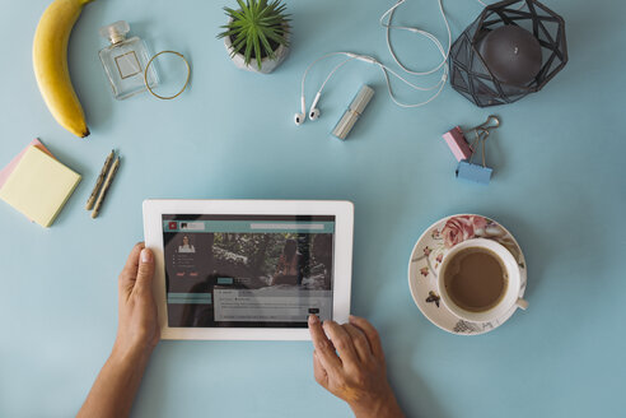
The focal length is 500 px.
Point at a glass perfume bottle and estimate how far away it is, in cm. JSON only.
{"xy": [126, 61], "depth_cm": 62.0}
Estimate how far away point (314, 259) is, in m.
0.581
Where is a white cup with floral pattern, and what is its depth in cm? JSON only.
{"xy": [508, 277], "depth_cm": 58.8}
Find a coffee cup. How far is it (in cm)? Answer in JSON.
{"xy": [480, 281], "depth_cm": 59.6}
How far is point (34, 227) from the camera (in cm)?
63.7
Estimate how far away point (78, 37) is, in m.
0.628
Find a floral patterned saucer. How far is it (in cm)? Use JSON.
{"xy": [433, 261], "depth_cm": 60.8}
